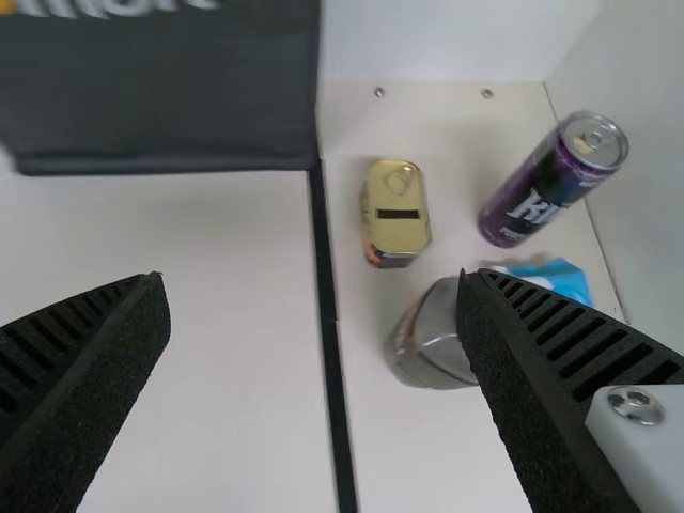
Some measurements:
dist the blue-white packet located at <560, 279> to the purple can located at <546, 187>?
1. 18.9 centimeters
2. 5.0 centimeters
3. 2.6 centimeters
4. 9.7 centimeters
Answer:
4.
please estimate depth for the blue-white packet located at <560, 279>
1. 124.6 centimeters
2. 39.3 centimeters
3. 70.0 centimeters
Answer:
2.
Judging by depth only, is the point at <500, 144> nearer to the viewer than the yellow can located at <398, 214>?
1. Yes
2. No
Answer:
2.
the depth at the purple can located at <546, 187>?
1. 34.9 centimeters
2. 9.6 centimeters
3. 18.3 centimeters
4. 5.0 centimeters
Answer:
1.
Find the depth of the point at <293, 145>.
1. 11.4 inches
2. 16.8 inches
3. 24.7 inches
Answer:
2.
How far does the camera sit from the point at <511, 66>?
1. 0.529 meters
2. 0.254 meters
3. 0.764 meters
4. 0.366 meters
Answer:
1.
